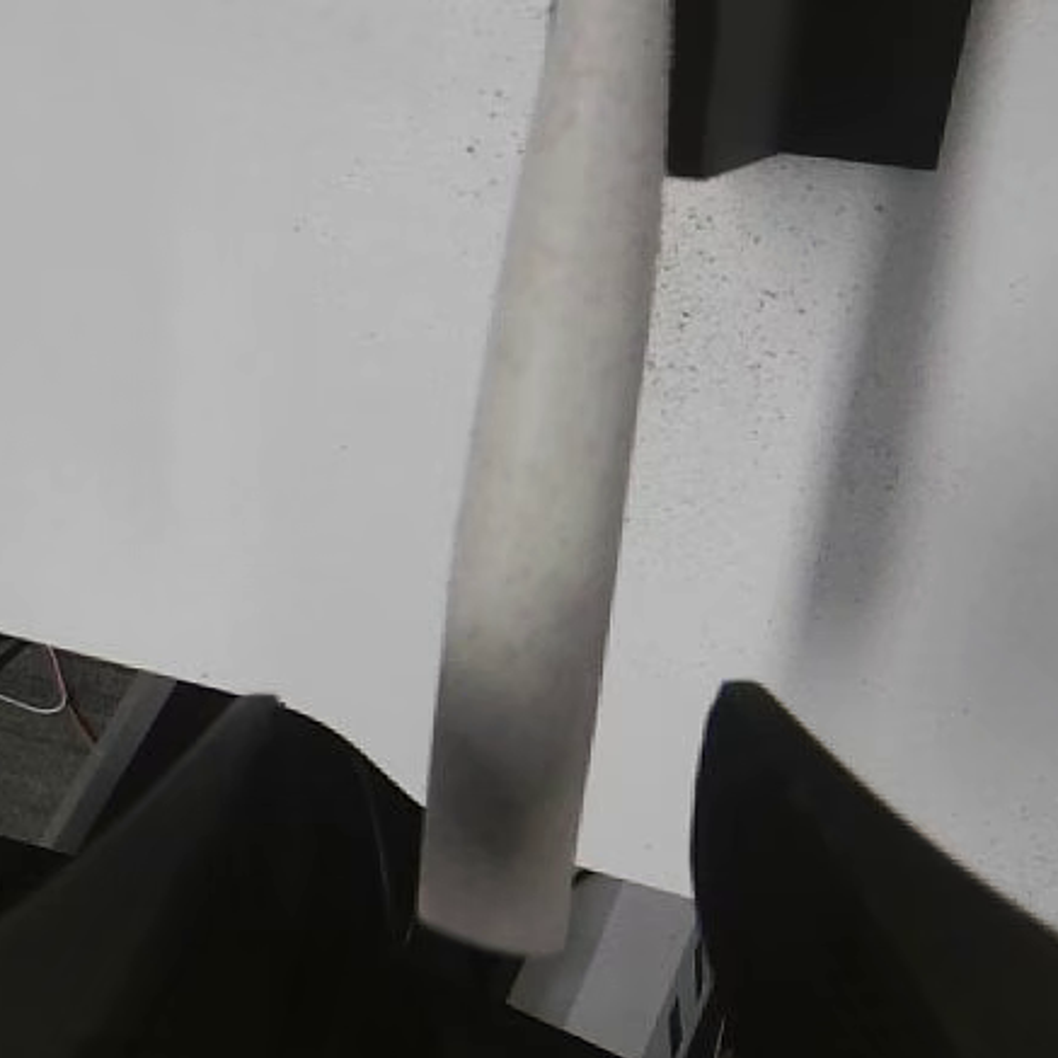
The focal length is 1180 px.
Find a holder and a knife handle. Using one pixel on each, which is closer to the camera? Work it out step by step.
Holder: at (809, 83), depth ≈ 23.6 cm
Knife handle: at (555, 437), depth ≈ 12.2 cm
Compare the depths: 12.2 < 23.6
Closer: knife handle
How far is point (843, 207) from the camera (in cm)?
24.5
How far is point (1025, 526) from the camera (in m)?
0.25
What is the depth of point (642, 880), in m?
0.31
